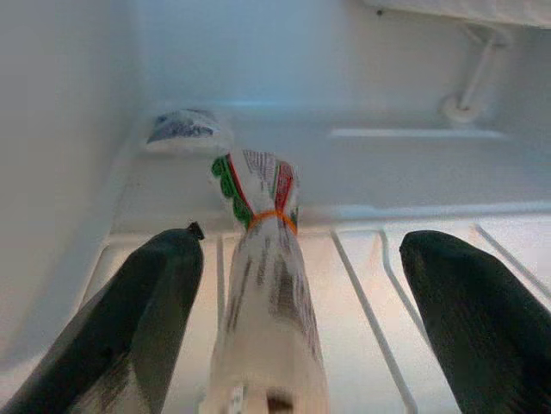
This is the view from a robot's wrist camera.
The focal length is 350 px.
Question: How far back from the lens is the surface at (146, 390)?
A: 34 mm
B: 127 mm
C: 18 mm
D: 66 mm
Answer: D

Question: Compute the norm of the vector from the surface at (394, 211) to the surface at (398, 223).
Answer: 10 mm

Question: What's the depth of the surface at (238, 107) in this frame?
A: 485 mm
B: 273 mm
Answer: B

